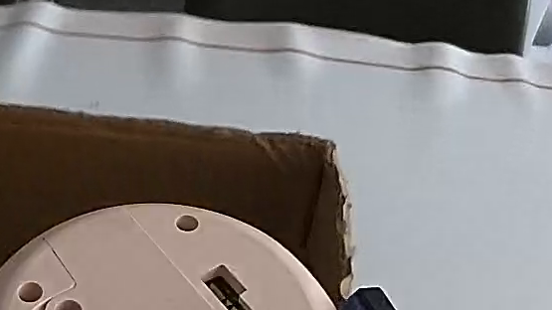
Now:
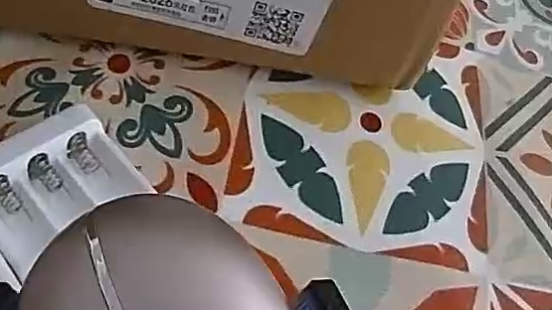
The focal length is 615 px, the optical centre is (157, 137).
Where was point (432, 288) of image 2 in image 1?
out of view
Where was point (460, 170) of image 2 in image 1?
out of view
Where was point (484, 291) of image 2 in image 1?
out of view
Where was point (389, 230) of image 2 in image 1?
out of view
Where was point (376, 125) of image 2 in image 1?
out of view
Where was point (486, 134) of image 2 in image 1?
out of view
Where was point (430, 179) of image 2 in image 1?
out of view
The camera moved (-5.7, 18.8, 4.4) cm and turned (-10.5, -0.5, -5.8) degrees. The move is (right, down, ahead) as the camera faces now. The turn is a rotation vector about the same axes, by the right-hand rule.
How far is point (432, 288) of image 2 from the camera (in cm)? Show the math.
Match in image 1: out of view, so can't triangulate
Estimated depth ≈ 17.4 cm
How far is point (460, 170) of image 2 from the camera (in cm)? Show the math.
Match in image 1: out of view, so can't triangulate
Estimated depth ≈ 19.9 cm
